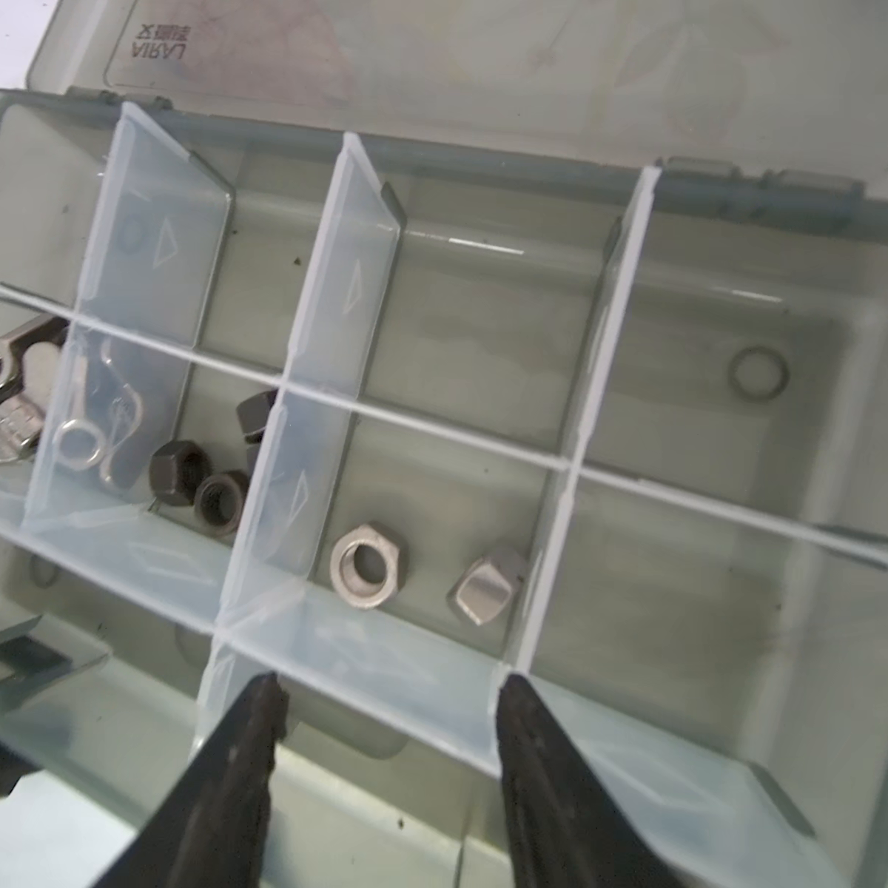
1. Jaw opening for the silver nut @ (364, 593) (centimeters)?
approximately 2.5 cm
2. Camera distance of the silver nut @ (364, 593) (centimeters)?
approximately 16.6 cm
